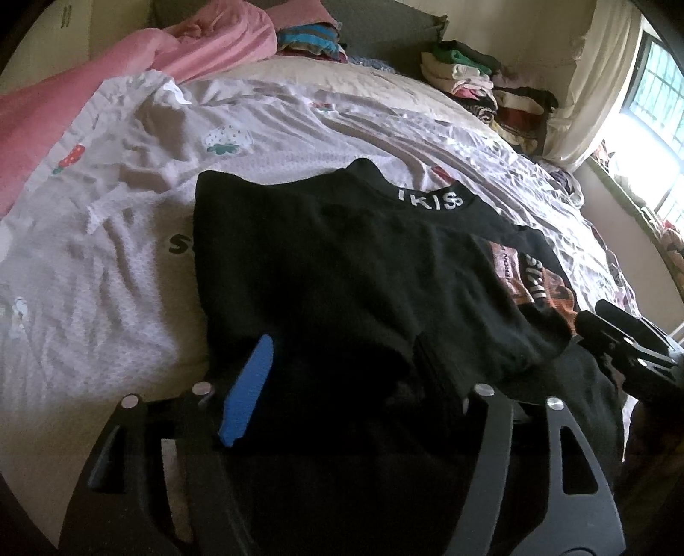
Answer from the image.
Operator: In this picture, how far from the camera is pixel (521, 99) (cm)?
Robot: Estimated at 119.5 cm.
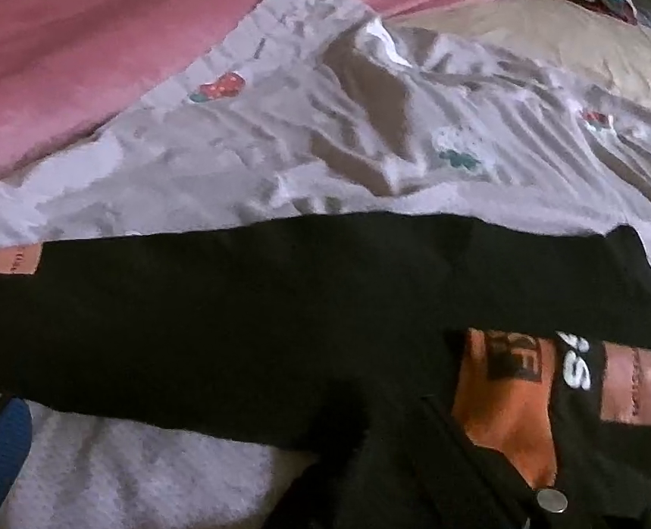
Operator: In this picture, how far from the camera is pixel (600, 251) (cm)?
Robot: Estimated at 27.3 cm.
